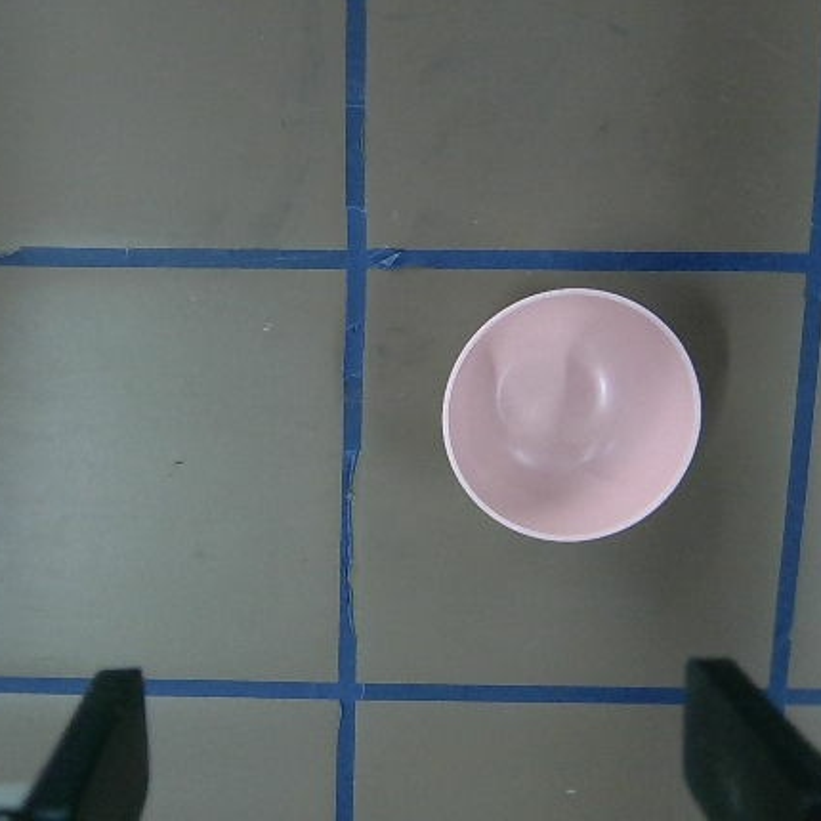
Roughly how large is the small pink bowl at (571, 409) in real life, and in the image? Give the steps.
True size: about 11.7 cm
Edge pixels: (443, 415), (699, 415)
Size in the image = 699 - 443 = 256 px
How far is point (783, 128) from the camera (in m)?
0.437
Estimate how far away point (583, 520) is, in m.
0.429
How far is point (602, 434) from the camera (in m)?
0.455
